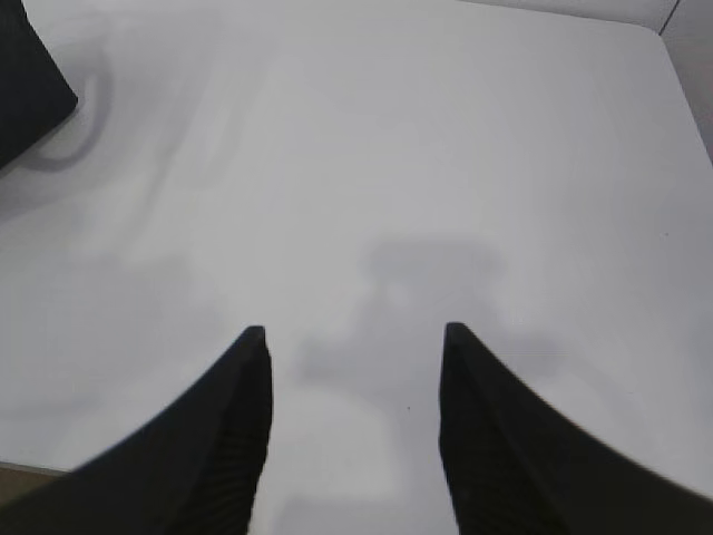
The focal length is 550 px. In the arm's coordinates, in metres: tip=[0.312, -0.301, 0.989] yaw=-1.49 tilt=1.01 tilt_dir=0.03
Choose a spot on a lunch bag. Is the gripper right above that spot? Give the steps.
Lunch bag: at (28, 78)
Where the gripper would land: (319, 516)
Error right in the image ≈ -0.240 m
Error up in the image ≈ 0.318 m
Image right, in the arm's axes = (cos(yaw), sin(yaw)) = (cos(-1.49), sin(-1.49)) = (0.081, -0.997)
Image up, in the arm's axes = (-sin(yaw), cos(yaw)) = (0.997, 0.081)
Move = error right × image right + error up × image up = -0.240 × (0.081, -0.997) + 0.318 × (0.997, 0.081) = (0.298, 0.265) m
Goal = tip + move = (0.312, -0.301) + (0.298, 0.265) = (0.610, -0.036) m
Distance to move = √(0.298² + 0.265²) = 0.399 m
Lined up (within 0.02 m)? 0.399 ≥ 0.02, so no
